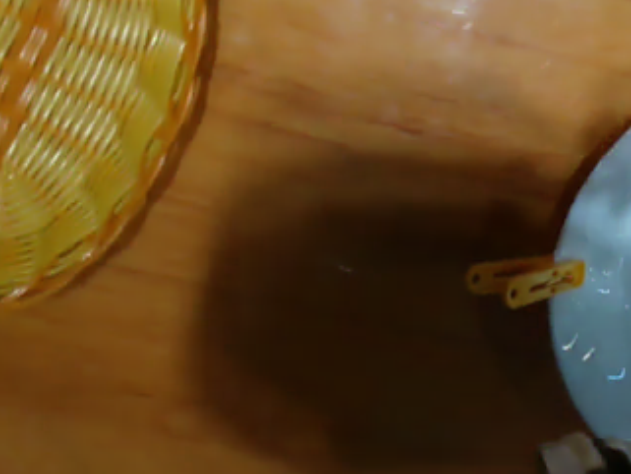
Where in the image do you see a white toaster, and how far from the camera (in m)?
This photo doesn't show any white toaster.
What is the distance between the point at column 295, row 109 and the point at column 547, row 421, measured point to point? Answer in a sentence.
The point at column 547, row 421 lies at a distance from the point at column 295, row 109 of about 0.192 m.
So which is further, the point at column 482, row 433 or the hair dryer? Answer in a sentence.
I'd need a view that shows the hair dryer, and this one doesn't.
